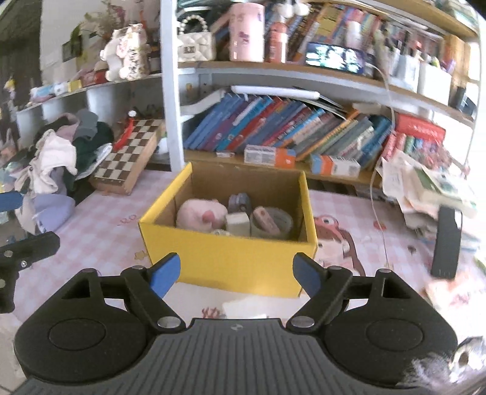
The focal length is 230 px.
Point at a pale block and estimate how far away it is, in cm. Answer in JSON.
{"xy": [238, 223], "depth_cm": 39.9}
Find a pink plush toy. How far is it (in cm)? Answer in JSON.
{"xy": [200, 214], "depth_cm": 38.4}
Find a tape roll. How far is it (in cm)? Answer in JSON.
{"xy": [272, 223], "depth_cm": 41.7}
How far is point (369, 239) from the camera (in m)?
0.430
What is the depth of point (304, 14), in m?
0.346
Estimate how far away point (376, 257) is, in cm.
38.5
